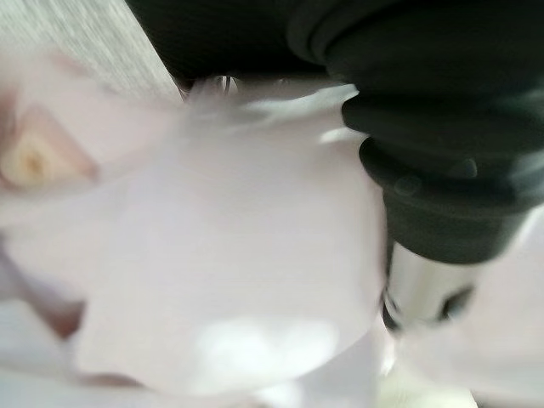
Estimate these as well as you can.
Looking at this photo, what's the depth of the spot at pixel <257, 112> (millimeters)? 100 millimeters.
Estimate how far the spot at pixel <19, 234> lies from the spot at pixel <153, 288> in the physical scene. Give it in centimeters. 6.7 centimeters.
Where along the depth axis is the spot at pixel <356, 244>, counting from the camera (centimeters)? 10.8 centimeters.
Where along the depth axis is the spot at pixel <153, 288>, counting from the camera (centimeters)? 11.0 centimeters.
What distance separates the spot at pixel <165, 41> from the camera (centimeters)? 8.1 centimeters.
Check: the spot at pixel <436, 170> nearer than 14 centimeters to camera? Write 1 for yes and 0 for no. 1
